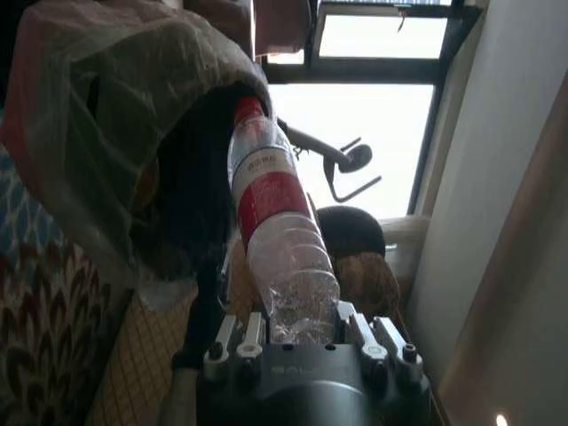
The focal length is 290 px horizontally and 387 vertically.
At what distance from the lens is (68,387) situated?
0.646 meters

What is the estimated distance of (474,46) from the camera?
2.440 m

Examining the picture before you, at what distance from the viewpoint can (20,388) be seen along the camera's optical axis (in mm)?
523

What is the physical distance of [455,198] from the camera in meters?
2.678

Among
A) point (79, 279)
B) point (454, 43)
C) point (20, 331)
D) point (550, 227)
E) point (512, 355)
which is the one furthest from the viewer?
point (454, 43)

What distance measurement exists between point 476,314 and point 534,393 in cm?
52.9

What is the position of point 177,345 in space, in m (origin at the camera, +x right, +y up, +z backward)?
(-0.293, -0.258, -0.761)

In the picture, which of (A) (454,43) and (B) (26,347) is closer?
(B) (26,347)

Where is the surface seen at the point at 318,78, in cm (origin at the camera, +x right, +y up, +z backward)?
(28.9, 97.2, -270.8)

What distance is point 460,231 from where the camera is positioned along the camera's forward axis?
261.0 cm

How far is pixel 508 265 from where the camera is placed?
2.206 m

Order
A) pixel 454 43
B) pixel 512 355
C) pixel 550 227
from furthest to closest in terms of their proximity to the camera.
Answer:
1. pixel 454 43
2. pixel 512 355
3. pixel 550 227

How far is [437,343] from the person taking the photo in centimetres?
289.3

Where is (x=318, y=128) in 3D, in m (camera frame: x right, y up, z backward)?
(0.305, 0.655, -2.863)

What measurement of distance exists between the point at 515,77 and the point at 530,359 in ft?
5.008

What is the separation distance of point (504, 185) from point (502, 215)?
0.162m

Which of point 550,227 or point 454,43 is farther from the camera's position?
point 454,43

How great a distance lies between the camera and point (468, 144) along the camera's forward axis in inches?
98.90

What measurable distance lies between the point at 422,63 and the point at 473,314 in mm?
1800

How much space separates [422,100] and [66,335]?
3207 millimetres

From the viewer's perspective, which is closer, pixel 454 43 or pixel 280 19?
pixel 280 19

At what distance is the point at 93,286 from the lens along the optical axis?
2.454 feet

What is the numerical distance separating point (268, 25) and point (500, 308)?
252.6 cm
